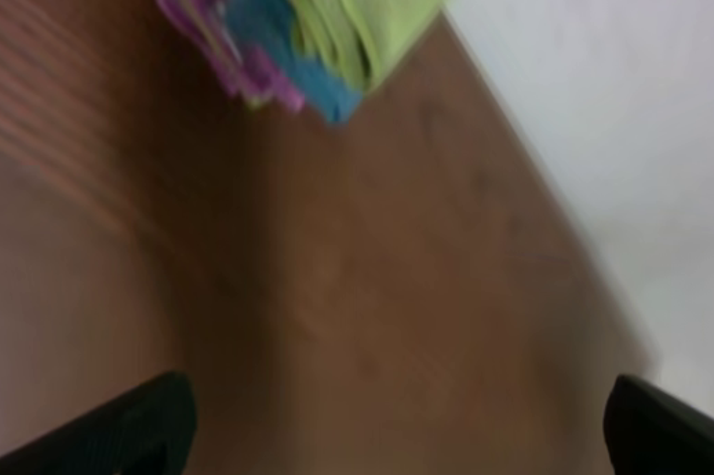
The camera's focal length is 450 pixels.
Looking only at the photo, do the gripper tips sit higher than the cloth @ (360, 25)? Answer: No.
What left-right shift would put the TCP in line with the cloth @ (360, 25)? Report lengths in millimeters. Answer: Left 18mm.
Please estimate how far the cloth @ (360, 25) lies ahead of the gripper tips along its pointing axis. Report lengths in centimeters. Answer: 18.0cm.
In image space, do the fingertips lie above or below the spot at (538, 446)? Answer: Above.
